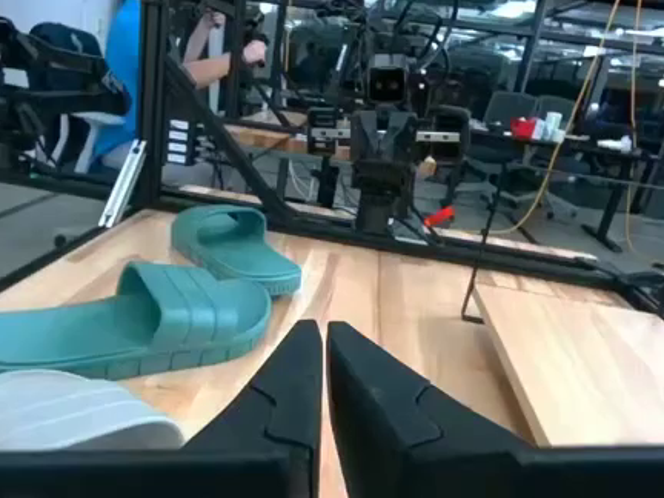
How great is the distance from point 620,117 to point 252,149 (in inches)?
144.69

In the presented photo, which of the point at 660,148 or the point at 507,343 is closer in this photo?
the point at 507,343

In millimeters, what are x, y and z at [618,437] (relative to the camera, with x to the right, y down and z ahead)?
(193, 128, 355)

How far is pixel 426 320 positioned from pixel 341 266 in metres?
0.155

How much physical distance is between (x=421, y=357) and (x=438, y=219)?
350 mm

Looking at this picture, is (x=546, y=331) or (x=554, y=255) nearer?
(x=546, y=331)

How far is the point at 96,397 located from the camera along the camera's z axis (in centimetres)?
27.1

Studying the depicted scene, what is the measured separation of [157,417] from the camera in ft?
0.847

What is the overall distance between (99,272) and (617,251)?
4533 millimetres

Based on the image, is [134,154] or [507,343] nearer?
[507,343]

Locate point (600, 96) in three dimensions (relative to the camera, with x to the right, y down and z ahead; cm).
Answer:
(214.6, -123.1, 423.3)

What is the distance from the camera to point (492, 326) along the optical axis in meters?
0.484

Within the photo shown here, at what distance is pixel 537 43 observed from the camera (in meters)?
4.116

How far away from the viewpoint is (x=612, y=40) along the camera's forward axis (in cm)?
408.4

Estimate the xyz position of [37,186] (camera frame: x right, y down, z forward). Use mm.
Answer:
(-482, -102, 778)

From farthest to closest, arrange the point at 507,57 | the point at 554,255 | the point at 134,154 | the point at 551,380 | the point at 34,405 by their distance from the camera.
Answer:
the point at 507,57
the point at 554,255
the point at 134,154
the point at 551,380
the point at 34,405

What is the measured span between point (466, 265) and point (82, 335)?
0.551 meters

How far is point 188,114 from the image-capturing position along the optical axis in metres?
0.773

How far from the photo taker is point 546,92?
13.921ft

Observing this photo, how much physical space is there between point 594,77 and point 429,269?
13.730 feet

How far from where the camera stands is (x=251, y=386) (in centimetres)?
7.4

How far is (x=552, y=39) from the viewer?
4.119 meters

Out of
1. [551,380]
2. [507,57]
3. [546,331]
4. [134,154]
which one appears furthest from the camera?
[507,57]
